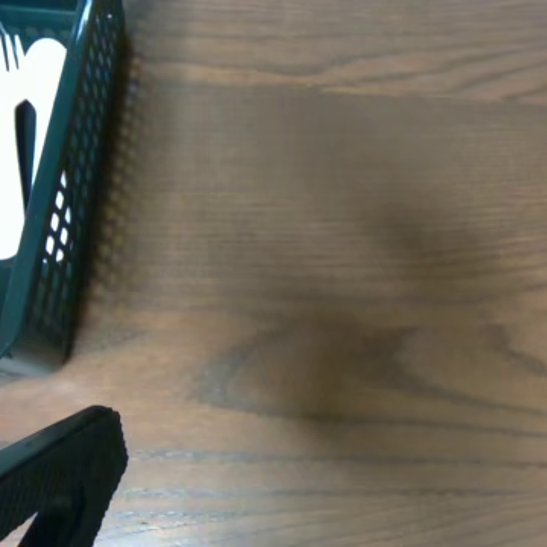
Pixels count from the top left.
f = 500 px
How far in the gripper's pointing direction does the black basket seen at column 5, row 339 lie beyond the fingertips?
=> About 7.9 cm.
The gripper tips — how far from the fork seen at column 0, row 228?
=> About 27.0 cm.
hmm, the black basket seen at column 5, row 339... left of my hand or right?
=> Left.
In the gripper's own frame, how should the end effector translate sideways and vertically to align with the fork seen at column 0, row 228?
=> Left 19.6 cm, down 2.0 cm.
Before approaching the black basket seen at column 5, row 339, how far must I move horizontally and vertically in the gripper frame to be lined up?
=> Left 12.6 cm, down 2.5 cm.
